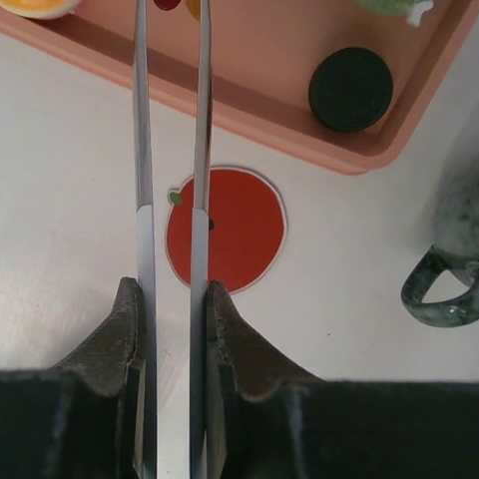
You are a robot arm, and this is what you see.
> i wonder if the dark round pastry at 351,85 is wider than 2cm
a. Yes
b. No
a. Yes
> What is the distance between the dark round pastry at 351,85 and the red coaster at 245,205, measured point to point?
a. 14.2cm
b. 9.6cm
b. 9.6cm
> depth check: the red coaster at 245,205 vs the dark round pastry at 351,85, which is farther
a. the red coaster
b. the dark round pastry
a. the red coaster
